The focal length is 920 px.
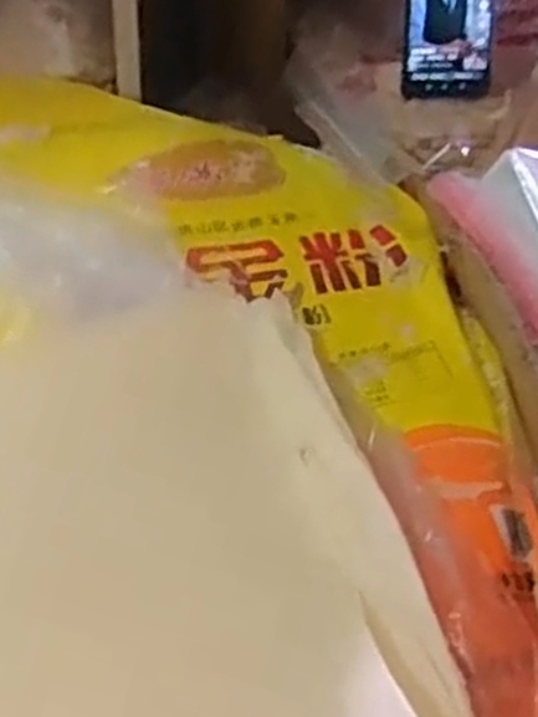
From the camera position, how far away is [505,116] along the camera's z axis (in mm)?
831

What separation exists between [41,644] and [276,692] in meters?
0.14

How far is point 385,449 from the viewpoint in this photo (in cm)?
61.8

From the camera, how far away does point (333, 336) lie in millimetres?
730

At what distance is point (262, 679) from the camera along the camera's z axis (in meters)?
0.50

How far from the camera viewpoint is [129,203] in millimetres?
784

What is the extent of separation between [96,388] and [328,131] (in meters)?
0.37

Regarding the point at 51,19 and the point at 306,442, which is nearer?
the point at 306,442

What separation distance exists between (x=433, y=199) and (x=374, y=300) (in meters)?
0.09

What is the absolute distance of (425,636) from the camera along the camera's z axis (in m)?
0.50

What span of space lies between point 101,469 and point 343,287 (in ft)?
0.89

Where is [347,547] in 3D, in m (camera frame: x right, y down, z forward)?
(0.046, 0.112, 0.541)

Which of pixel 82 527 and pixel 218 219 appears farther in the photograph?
pixel 218 219

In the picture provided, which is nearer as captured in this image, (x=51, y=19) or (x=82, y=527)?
(x=82, y=527)

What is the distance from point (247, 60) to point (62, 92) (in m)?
0.24

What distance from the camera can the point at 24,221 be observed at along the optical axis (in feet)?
2.37

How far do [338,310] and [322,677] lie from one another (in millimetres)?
337

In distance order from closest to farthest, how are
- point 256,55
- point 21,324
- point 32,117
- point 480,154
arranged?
point 21,324 < point 480,154 < point 32,117 < point 256,55

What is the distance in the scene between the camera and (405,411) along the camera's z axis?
67.7 centimetres

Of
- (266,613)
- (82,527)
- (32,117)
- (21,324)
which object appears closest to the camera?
(266,613)

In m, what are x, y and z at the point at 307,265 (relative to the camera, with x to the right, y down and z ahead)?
(0.031, -0.076, 0.780)

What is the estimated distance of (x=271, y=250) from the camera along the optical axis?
787 mm

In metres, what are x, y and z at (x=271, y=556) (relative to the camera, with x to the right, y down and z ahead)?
(0.001, 0.120, 0.549)
